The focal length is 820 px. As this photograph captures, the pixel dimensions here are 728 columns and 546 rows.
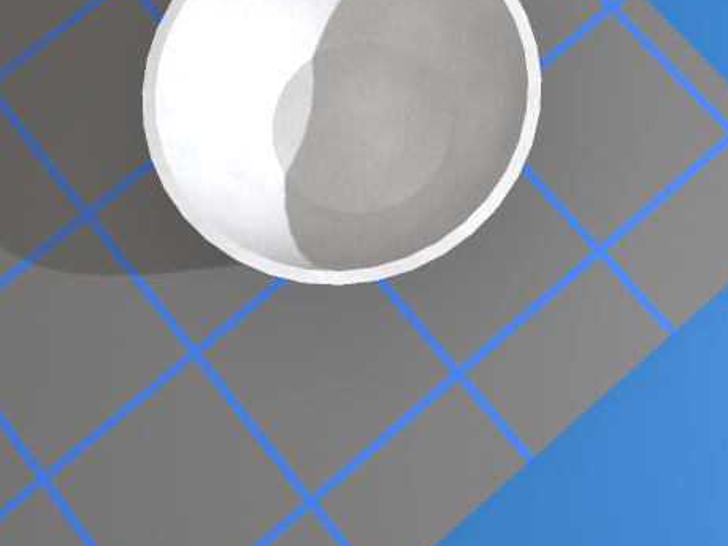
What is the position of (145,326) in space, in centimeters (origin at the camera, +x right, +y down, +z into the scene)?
(-5.6, 1.4, 22.1)

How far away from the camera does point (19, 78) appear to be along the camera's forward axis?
0.237 meters

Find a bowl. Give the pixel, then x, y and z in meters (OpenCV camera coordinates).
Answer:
(341, 94), at (-0.006, -0.048, 0.218)

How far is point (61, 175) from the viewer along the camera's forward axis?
231mm

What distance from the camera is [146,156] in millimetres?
228

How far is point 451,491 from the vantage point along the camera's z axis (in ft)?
0.667

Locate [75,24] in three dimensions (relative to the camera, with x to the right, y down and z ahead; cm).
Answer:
(-8.0, -7.0, 23.7)

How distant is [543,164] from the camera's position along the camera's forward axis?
211 millimetres

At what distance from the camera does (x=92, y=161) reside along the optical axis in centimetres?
23.0

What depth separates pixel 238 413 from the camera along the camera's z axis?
0.214 meters

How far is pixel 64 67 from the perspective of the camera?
236mm

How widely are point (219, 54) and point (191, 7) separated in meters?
0.015
